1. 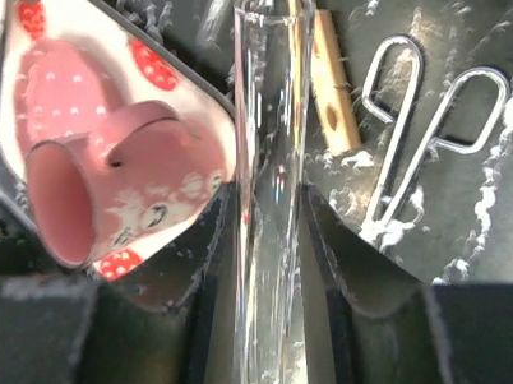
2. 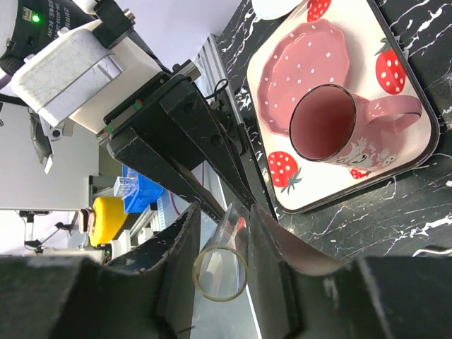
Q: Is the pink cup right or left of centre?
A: Right
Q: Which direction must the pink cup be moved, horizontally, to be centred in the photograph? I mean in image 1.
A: Right
